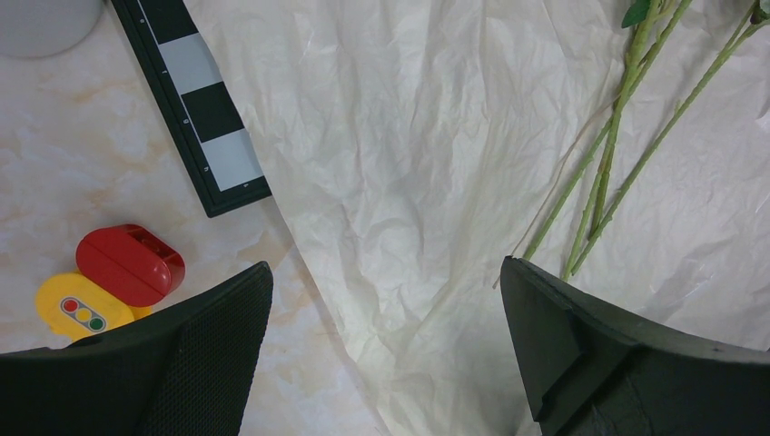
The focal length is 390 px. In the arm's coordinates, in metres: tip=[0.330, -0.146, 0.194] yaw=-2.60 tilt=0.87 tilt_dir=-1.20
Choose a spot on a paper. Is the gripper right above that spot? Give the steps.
Paper: pixel (418, 102)
Going straight down, the gripper lands at: (350, 239)
Offset right in the image ≈ 0.051 m
Offset up in the image ≈ 0.107 m
Image right, in the arm's axes = (cos(yaw), sin(yaw)) = (cos(-2.60), sin(-2.60)) = (-0.857, -0.516)
Image up, in the arm's axes = (-sin(yaw), cos(yaw)) = (0.516, -0.857)
Move = offset right · image right + offset up · image up = 0.051 · (-0.857, -0.516) + 0.107 · (0.516, -0.857) = (0.012, -0.118) m
New position = tip + move = (0.330, -0.146) + (0.012, -0.118) = (0.342, -0.264) m
Length of the move = √(0.012² + (-0.118)²) = 0.119 m
Lined up (within 0.02 m)? 0.119 ≥ 0.02, so no
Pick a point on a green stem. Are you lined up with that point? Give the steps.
Green stem: pixel (731, 47)
Going straight down, the gripper lands at: (350, 239)
Offset right in the image ≈ 0.358 m
Offset up in the image ≈ 0.178 m
Image right, in the arm's axes = (cos(yaw), sin(yaw)) = (cos(-2.60), sin(-2.60)) = (-0.857, -0.516)
Image up, in the arm's axes = (-sin(yaw), cos(yaw)) = (0.516, -0.857)
Move = offset right · image right + offset up · image up = 0.358 · (-0.857, -0.516) + 0.178 · (0.516, -0.857) = (-0.215, -0.337) m
New position = tip + move = (0.330, -0.146) + (-0.215, -0.337) = (0.115, -0.483) m
Length of the move = √((-0.215)² + (-0.337)²) = 0.400 m
Lined up (within 0.02 m)? 0.400 ≥ 0.02, so no
